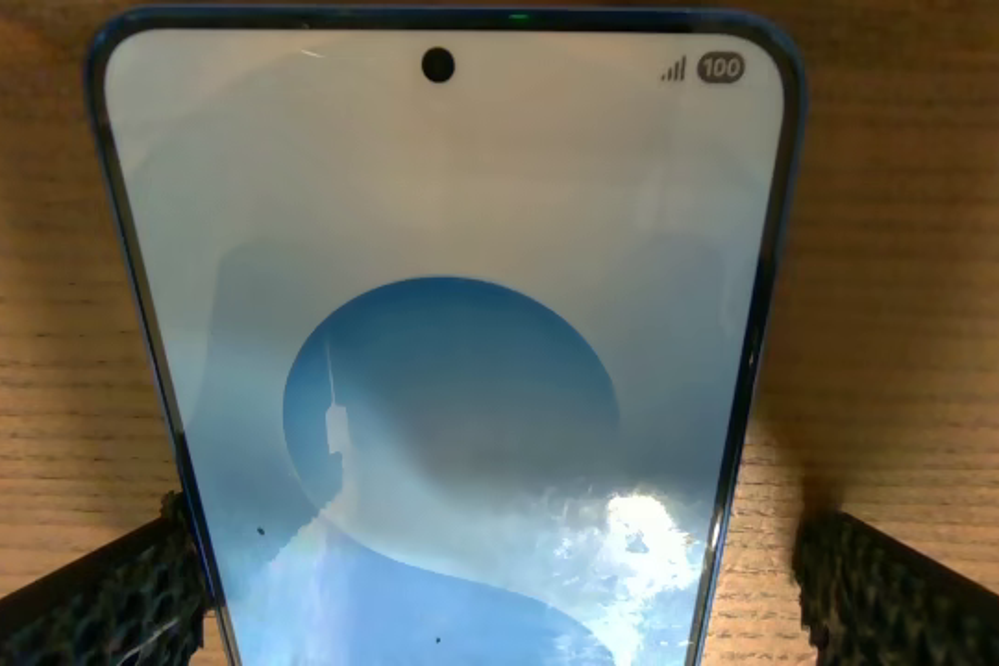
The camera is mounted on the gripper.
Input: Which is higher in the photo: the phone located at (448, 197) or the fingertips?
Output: The phone located at (448, 197) is higher in the photo.
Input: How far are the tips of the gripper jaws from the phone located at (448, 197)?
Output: The gap is 5.6 cm.
